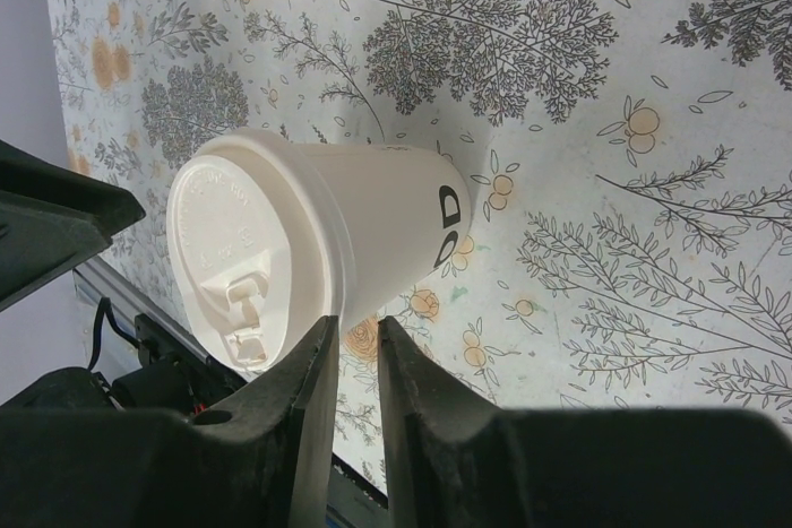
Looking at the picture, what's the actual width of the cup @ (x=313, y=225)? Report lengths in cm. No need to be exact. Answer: 7
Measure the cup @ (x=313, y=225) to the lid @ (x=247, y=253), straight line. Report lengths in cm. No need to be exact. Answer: 3
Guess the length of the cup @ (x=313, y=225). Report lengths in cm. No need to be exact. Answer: 13
